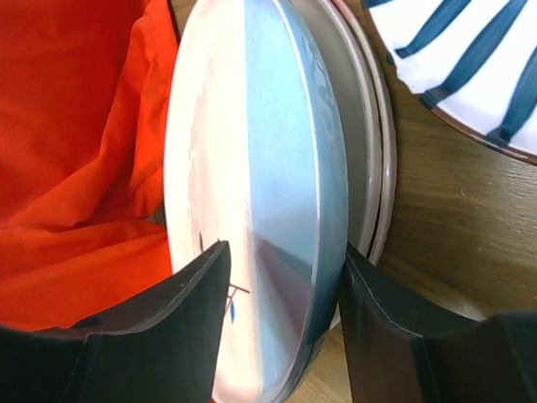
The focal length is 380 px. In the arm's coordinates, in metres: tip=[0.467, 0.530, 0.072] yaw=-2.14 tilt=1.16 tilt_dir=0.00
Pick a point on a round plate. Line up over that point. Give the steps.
Round plate: pixel (497, 48)
Spot straight below the gripper: (359, 242)
Gap right in the picture ≈ 0.069 m
Gap up in the picture ≈ 0.067 m
Picture right, in the arm's axes = (cos(yaw), sin(yaw)) = (cos(-2.14), sin(-2.14)) = (-0.539, -0.842)
Picture up, in the arm's axes = (-sin(yaw), cos(yaw)) = (0.842, -0.539)
Move = gap right · picture right + gap up · picture up = 0.069 · (-0.539, -0.842) + 0.067 · (0.842, -0.539) = (0.019, -0.094) m
New position = tip + move = (0.467, 0.530) + (0.019, -0.094) = (0.486, 0.436) m
Distance to move = √(0.019² + (-0.094)²) = 0.096 m
Lined up already (within 0.02 m)? 0.096 ≥ 0.02, so no
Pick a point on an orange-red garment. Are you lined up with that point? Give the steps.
Orange-red garment: pixel (81, 43)
Spot straight below the gripper: (359, 242)
Gap right in the picture ≈ -0.233 m
Gap up in the picture ≈ 0.156 m
Picture right, in the arm's axes = (cos(yaw), sin(yaw)) = (cos(-2.14), sin(-2.14)) = (-0.539, -0.842)
Picture up, in the arm's axes = (-sin(yaw), cos(yaw)) = (0.842, -0.539)
Move = gap right · picture right + gap up · picture up = -0.233 · (-0.539, -0.842) + 0.156 · (0.842, -0.539) = (0.257, 0.112) m
New position = tip + move = (0.467, 0.530) + (0.257, 0.112) = (0.724, 0.642) m
Distance to move = √(0.257² + 0.112²) = 0.280 m
Lined up (within 0.02 m)? 0.280 ≥ 0.02, so no
